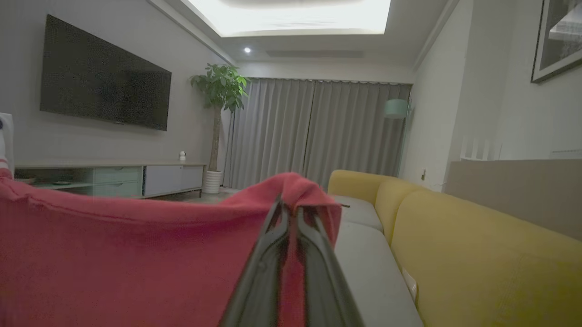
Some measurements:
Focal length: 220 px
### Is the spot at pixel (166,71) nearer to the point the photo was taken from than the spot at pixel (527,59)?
No

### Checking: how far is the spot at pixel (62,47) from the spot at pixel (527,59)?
It comes to 3.25 m.

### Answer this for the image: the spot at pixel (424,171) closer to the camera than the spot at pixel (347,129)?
Yes

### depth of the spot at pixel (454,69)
Roughly 1.72 m.

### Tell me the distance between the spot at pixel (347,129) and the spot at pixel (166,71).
I get 2.66 m.

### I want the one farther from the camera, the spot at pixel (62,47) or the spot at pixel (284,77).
The spot at pixel (284,77) is further away.

